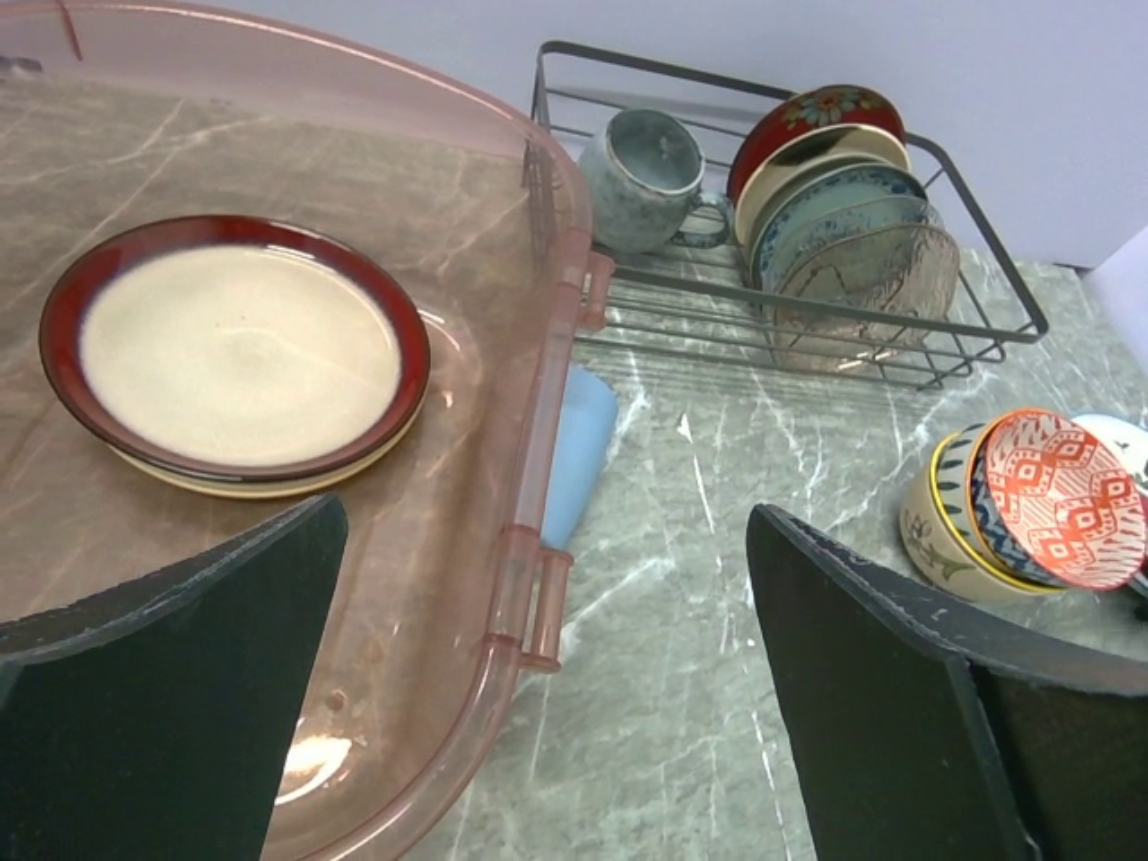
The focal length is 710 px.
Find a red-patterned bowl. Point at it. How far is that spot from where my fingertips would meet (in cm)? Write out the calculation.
Where the fingertips would meet: at (543, 518), depth: about 14.9 cm
Red-patterned bowl: at (834, 106), depth: about 56.8 cm
Ahead = object depth - fingertip depth = 56.8 - 14.9 = 41.9 cm
Right of the fingertips: about 22.1 cm
Down from the fingertips: about -28.6 cm
Total distance = sqrt(ahead^2 + right^2 + down^2) = sqrt(41.9^2 + 22.1^2 + (-28.6)^2) = 55.3 cm
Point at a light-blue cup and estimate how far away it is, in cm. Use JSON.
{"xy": [587, 417], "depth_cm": 41.4}
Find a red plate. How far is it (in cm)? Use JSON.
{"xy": [153, 243], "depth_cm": 42.0}
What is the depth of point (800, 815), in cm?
39.5
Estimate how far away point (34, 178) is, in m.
0.444
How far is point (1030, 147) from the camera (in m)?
0.707
